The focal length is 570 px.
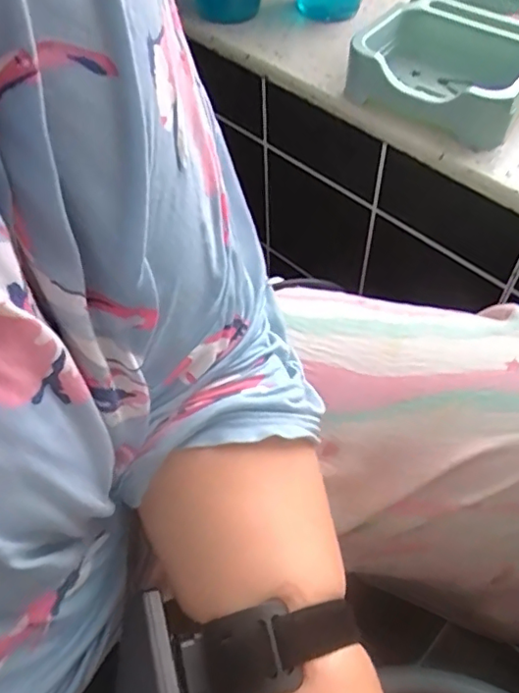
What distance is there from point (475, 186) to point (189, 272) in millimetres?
297

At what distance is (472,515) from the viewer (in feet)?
1.007

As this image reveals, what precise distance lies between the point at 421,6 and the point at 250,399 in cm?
45.1

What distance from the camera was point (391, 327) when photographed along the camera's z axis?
1.148 feet

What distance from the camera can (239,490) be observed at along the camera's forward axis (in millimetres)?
261

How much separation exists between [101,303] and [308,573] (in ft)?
0.486

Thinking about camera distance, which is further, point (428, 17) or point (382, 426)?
point (428, 17)

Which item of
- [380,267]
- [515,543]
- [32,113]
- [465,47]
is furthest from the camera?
[380,267]

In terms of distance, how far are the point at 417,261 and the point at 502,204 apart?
0.121 meters

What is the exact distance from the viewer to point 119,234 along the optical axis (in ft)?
0.641

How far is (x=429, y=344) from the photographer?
13.23 inches

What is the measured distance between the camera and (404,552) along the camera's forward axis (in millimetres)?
342

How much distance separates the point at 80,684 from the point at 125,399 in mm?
169

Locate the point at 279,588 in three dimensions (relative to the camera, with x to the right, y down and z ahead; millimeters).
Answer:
(9, 107, 248)

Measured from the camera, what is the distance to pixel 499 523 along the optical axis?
12.00 inches

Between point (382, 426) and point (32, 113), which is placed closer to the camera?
point (32, 113)

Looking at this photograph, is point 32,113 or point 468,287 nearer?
point 32,113

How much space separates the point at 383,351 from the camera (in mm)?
338

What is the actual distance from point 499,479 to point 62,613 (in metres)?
0.236

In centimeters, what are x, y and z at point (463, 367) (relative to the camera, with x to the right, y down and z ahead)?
(11.6, 1.2, 31.8)

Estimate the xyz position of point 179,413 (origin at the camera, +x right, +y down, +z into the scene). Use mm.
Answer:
(-38, 32, 276)

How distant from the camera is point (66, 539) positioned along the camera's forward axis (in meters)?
0.243

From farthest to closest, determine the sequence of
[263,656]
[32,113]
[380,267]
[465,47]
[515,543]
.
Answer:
[380,267] > [465,47] > [515,543] > [263,656] > [32,113]
